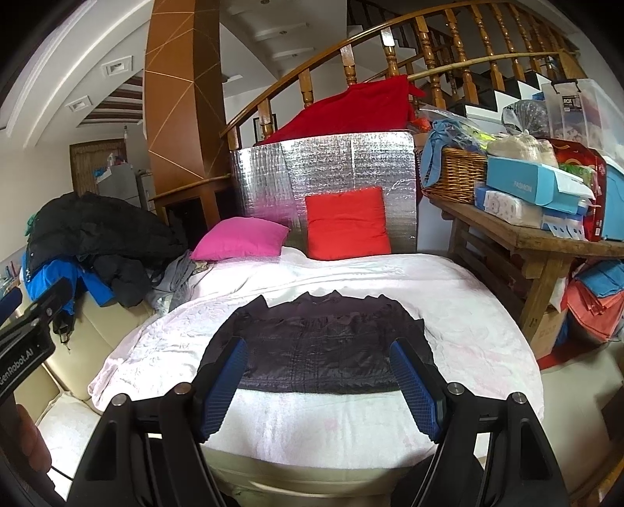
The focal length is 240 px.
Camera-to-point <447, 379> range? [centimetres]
41.5 cm.
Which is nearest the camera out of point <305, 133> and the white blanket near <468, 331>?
The white blanket near <468, 331>.
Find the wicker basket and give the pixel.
<452, 171>
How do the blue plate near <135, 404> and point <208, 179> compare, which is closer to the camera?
Not visible.
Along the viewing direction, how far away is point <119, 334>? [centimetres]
62.7 cm.
